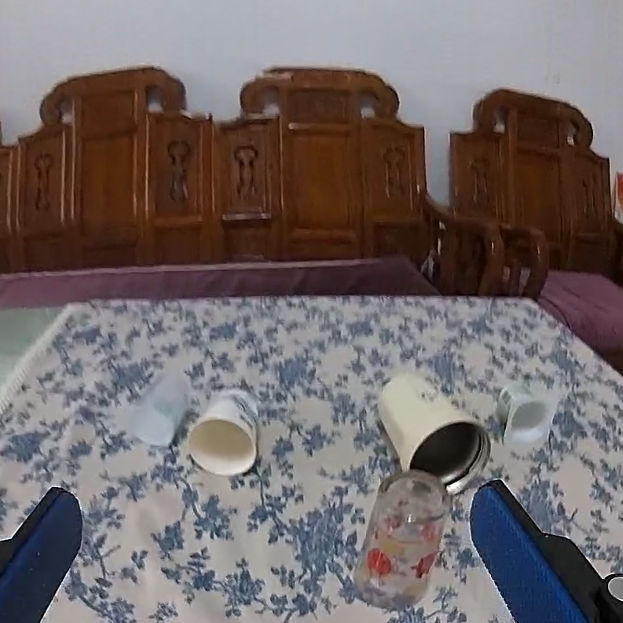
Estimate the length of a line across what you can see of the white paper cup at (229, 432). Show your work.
Actual size ~ 6.9 cm
Edge pixels: (189, 432), (257, 433)
Apparent size = sqrt((257 - 189)**2 + (433 - 432)**2) = 68 px
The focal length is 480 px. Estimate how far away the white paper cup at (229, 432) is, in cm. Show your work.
Depth = focal length * actual size / apparent size = 480 * 6.9 / 68 = 48.7 cm
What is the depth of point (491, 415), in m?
0.587
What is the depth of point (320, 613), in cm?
34.6
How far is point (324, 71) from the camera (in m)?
1.402
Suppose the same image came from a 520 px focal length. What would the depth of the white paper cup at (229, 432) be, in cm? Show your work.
Depth = focal length * actual size / apparent size = 520 * 6.9 / 68 = 52.8 cm
